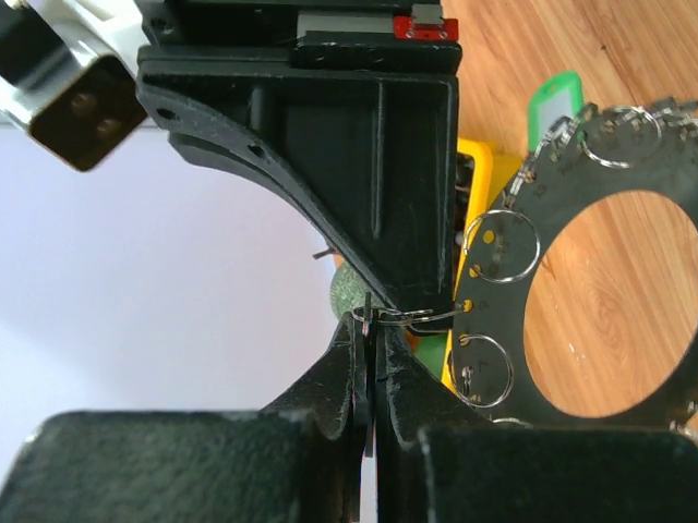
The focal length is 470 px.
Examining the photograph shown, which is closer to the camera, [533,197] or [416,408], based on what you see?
[416,408]

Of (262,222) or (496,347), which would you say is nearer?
(496,347)

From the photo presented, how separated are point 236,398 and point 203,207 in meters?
0.361

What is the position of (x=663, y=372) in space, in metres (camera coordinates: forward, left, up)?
(0.323, -0.226, -0.080)

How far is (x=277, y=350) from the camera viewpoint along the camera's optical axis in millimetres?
844

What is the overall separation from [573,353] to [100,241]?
29.96 inches

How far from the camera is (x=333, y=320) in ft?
2.933

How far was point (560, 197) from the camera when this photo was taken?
0.140 m

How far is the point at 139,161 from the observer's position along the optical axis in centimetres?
90.7

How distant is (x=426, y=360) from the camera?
20.14 inches

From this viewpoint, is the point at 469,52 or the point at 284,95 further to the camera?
the point at 469,52

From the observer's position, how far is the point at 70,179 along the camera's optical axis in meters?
0.854

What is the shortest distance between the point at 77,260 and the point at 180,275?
0.161 m

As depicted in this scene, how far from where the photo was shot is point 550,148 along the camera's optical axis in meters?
0.135

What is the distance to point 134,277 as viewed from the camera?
32.35 inches

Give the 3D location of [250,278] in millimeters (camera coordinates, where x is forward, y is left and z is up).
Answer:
(882, 180, -31)

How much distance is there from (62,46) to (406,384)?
0.519 feet
